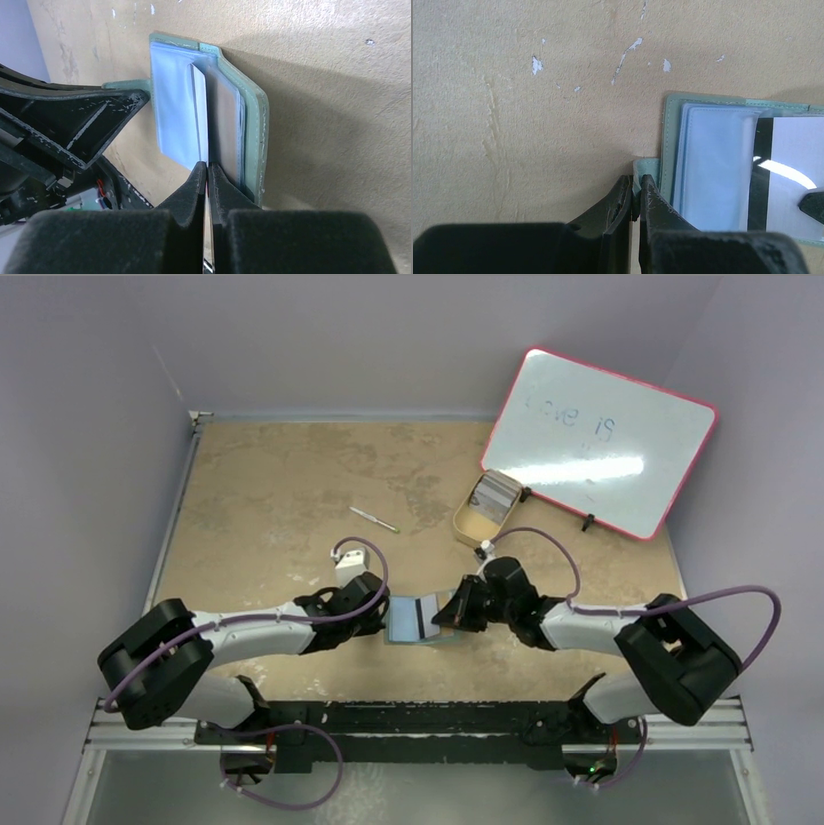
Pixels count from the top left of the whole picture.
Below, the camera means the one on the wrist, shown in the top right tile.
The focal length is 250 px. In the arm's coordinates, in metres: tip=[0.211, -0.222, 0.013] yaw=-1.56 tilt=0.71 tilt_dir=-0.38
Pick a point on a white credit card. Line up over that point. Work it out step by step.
White credit card: at (801, 155)
Where the gripper would land: (635, 177)
Error right in the picture: about 0.107 m
Error up in the picture: about 0.013 m
Picture right, in the arm's axes = (cos(yaw), sin(yaw)) = (cos(-1.56), sin(-1.56)) = (0.011, -1.000)
Picture up, in the arm's axes = (-sin(yaw), cos(yaw)) = (1.000, 0.011)
Move = error right * picture right + error up * picture up = 0.107 * (0.011, -1.000) + 0.013 * (1.000, 0.011) = (0.014, -0.107) m
Goal = tip + move = (0.211, -0.222) + (0.014, -0.107) = (0.225, -0.329) m
Length of the move = sqrt(0.014^2 + (-0.107)^2) = 0.108 m
Lined up already (within 0.02 m)? 0.108 >= 0.02, so no
